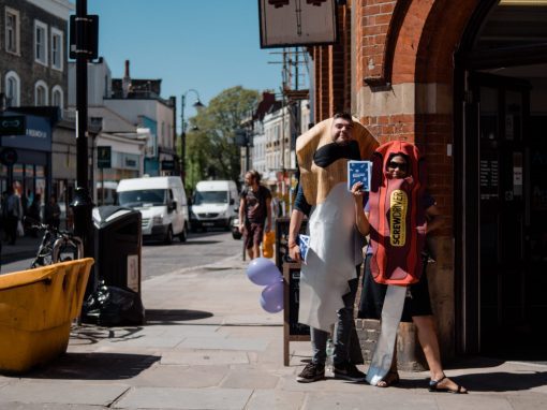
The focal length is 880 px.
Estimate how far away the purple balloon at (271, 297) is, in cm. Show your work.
Endpoints: (274, 283), (274, 313)
Physical size: about 26.3 cm
Apparent size = 313 - 283 = 30 px
Depth = focal length * physical size / apparent size = 880 * 26.3 / 30 = 771.5 cm
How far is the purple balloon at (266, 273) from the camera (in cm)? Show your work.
Endpoints: (246, 273), (281, 273)
Physical size: about 30.1 cm
Apparent size = 281 - 246 = 35 px
Depth = focal length * physical size / apparent size = 880 * 30.1 / 35 = 756.8 cm
